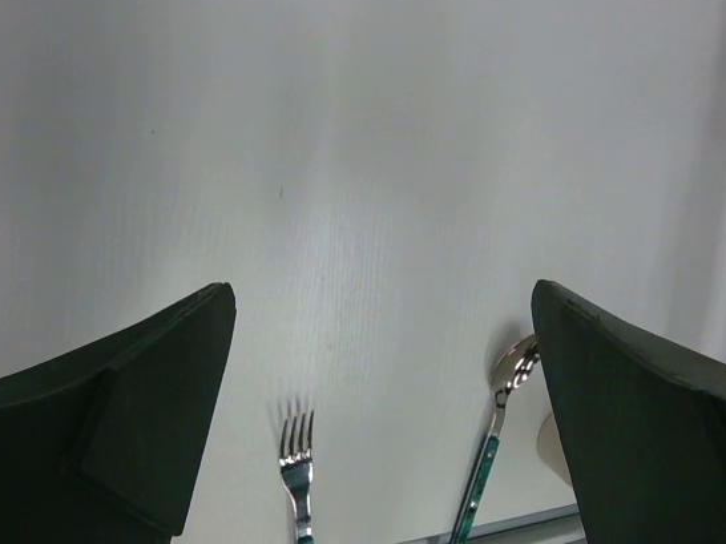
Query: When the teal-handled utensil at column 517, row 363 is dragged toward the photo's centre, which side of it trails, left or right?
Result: right
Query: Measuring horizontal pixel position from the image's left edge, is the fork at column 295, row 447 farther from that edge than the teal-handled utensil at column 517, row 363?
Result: no
